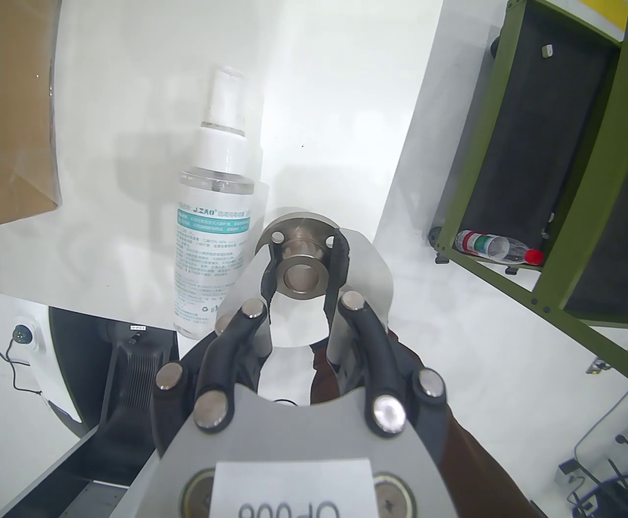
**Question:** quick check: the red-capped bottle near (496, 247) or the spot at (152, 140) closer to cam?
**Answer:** The spot at (152, 140) is nearer.

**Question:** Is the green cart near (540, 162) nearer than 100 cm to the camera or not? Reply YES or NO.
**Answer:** YES.

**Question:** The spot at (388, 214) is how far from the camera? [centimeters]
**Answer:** Roughly 77.3 cm from the viewpoint.

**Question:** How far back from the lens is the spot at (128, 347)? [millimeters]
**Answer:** I'd say 608 mm.

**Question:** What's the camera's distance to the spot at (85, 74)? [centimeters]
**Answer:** Depth: 15.1 cm.

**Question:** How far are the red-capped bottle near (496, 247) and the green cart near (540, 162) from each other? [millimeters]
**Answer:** They're about 306 mm apart.

